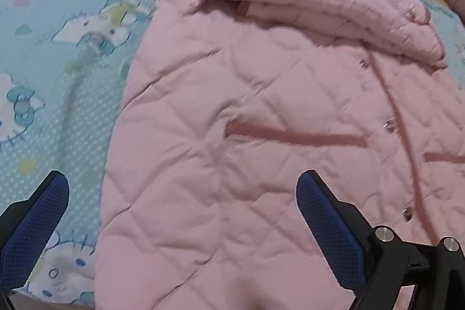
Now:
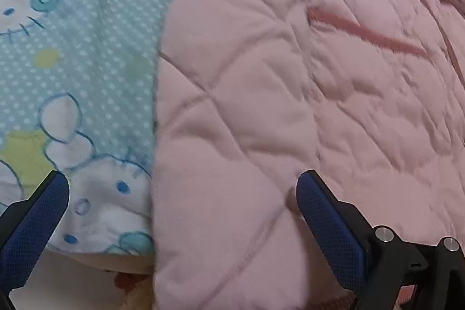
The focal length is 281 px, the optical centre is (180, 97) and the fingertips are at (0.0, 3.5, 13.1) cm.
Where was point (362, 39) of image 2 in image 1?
[280, 143]
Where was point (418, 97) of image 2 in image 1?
[340, 186]
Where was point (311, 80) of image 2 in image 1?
[222, 187]
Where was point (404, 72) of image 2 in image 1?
[325, 165]
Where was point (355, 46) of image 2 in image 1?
[267, 154]
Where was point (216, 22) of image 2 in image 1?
[142, 149]
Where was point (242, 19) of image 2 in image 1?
[164, 143]
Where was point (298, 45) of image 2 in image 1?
[211, 159]
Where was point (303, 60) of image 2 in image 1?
[215, 171]
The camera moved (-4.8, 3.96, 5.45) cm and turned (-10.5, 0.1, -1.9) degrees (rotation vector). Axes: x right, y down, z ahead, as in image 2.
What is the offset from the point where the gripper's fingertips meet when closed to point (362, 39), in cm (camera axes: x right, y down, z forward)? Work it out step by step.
Match in image 1: (280, 143)
Lens distortion: too large to triangulate
Estimated depth ~ 16.4 cm
Right of the camera ~ 12.7 cm
Down from the camera ~ -4.1 cm
From the fingertips = (right, down, depth) - fingertips = (12.7, -4.1, 16.4) - (0.0, 3.5, 13.1) = (12.7, -7.6, 3.3) cm
Between the fingers? no
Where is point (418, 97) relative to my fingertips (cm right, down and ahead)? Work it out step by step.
Match in image 1: (340, 186)
Lens distortion: too large to triangulate
Estimated depth ~ 15.2 cm
Right of the camera ~ 17.6 cm
Down from the camera ~ 0.0 cm
From the fingertips = (right, down, depth) - fingertips = (17.6, 0.0, 15.2) - (0.0, 3.5, 13.1) = (17.6, -3.5, 2.1) cm
Between the fingers? no
